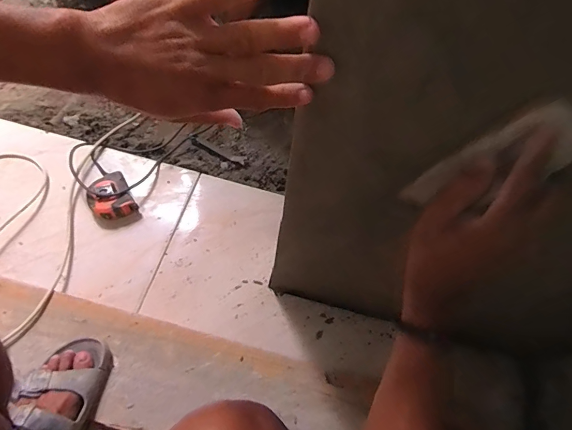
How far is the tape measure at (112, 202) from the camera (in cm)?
75.3
